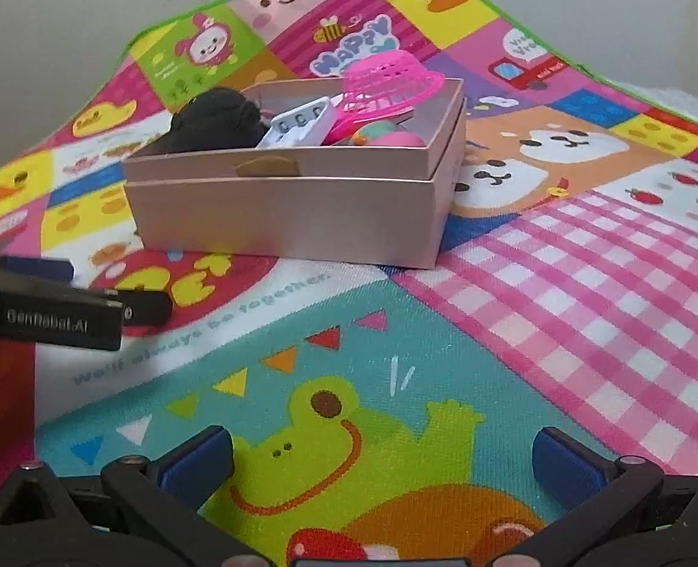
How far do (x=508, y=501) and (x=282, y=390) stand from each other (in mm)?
95

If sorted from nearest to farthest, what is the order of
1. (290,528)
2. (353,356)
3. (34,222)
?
(290,528) < (353,356) < (34,222)

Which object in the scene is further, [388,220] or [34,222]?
[34,222]

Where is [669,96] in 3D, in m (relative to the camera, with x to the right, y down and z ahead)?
(0.708, -0.445, 0.790)

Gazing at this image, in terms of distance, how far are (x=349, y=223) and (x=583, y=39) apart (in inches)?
44.69

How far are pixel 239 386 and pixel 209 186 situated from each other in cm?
12.8

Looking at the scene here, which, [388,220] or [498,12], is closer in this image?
[388,220]

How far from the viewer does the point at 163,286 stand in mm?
255

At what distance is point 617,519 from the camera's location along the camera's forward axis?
2.31 inches

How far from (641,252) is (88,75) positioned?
1776 millimetres

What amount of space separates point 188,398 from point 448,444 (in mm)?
104

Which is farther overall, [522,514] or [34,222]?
[34,222]

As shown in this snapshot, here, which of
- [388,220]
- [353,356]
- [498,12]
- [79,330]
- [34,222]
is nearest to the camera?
[79,330]

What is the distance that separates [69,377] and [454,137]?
268 mm

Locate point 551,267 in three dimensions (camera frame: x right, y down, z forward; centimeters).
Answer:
(10.8, -1.0, 23.0)

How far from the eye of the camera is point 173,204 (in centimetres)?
26.9

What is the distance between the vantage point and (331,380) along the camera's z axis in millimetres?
179

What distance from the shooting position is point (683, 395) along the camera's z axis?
146 mm

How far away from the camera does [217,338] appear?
0.685 ft

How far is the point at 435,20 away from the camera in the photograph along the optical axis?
647 millimetres

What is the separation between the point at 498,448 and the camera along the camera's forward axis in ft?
0.464

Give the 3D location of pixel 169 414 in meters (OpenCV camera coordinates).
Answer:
(-0.072, 0.051, 0.169)

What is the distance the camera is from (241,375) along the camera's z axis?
0.611 ft
